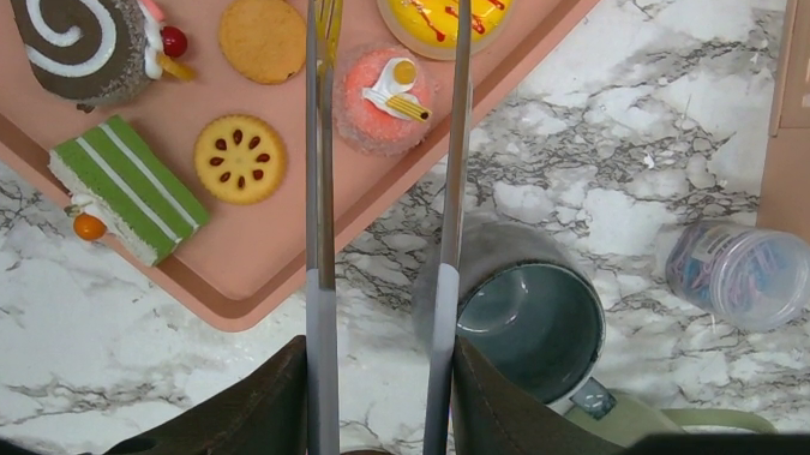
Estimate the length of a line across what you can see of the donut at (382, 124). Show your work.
Physical size: about 5.2 cm
Edge pixels: (375, 154), (391, 43)
Size in the image = sqrt((391 - 375)^2 + (154 - 43)^2) = 112 px
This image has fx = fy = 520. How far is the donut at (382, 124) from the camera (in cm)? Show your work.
Depth = focal length * physical size / size in the image = 520 * 5.2 / 112 = 24.1 cm
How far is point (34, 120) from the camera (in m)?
0.26
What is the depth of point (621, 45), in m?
0.30
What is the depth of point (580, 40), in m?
0.30
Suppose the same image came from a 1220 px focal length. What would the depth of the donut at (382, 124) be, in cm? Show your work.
Depth = focal length * physical size / size in the image = 1220 * 5.2 / 112 = 56.6 cm
